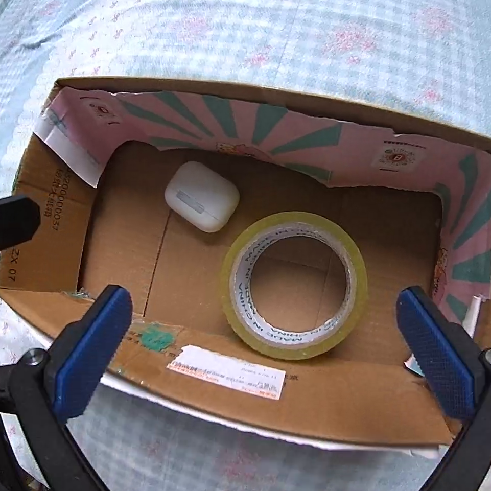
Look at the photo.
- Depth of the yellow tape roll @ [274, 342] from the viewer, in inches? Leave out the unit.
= 7.3
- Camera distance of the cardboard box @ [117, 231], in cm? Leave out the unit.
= 26.0
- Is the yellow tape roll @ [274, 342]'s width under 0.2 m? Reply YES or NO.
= YES
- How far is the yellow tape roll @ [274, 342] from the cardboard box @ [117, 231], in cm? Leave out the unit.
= 16.8
